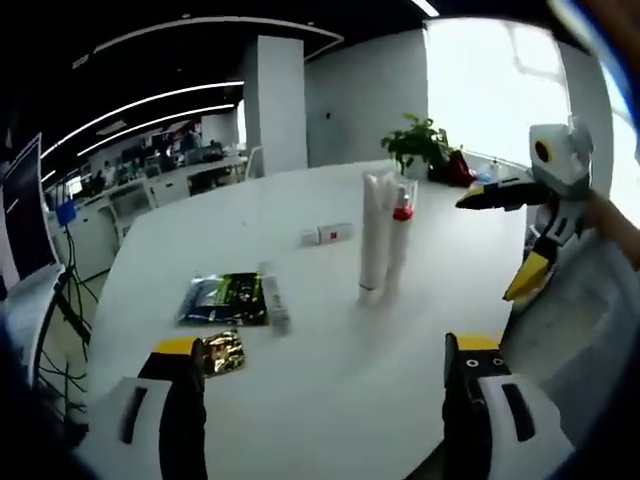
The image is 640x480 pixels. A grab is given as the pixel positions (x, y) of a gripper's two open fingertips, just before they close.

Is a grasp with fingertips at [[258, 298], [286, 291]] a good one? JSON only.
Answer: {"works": true}

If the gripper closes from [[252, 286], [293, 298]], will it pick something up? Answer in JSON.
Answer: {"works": true}

